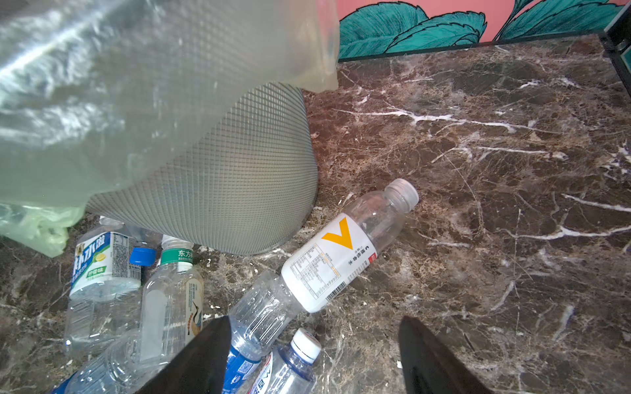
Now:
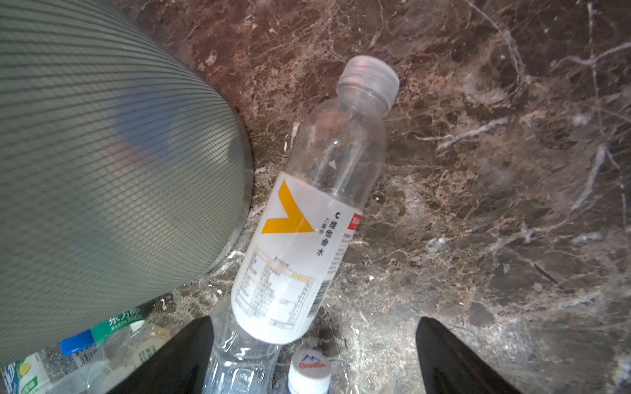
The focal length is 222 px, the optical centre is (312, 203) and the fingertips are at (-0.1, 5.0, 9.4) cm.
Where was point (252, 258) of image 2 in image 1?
[310, 249]
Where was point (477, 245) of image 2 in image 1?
[435, 309]
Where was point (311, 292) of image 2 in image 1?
[336, 282]
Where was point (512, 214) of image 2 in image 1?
[459, 299]
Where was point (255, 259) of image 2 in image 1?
[313, 250]
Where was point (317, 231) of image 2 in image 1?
[353, 250]
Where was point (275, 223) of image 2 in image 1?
[332, 236]
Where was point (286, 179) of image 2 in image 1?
[346, 216]
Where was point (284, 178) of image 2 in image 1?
[345, 216]
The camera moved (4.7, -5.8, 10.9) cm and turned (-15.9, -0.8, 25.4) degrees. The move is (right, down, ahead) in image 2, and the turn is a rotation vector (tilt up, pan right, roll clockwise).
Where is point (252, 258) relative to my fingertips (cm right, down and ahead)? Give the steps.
Same point in image 1: (310, 249)
Lens distortion: small
With the camera's turn undone = (310, 249) rotated by (15.9, 0.8, -25.4) degrees = (319, 185)
Disparity in y = 185 − 258 = -73 px
Pixels from centre = 185 − 203 = -18 px
Depth = (focal length × move down − pixels from centre × move ahead) ÷ disparity = (222 × (-5.8) − (-18) × 10.9) ÷ (-73) = (-1287.6 − (-196.2)) ÷ (-73) = -1091.4 ÷ (-73) = 15.0 cm
Right of the camera ≈ -4.0 cm
Down from the camera ≈ 3.5 cm
Offset = (right, down, depth) − fingertips = (-4.0, 3.5, 15.0) − (-0.1, 5.0, 9.4) = (-3.9, -1.5, 5.6) cm
Between the fingers? no
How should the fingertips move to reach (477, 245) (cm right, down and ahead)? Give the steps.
Same point in image 1: (435, 309)
Lens distortion: small, but non-square pixels can throw off triangulation
Estimated depth ≈ 16.3 cm
Right of the camera ≈ 12.1 cm
Down from the camera ≈ 2.9 cm
Offset = (right, down, depth) − fingertips = (12.1, 2.9, 16.3) − (-0.1, 5.0, 9.4) = (12.2, -2.1, 6.9) cm
Between the fingers? no
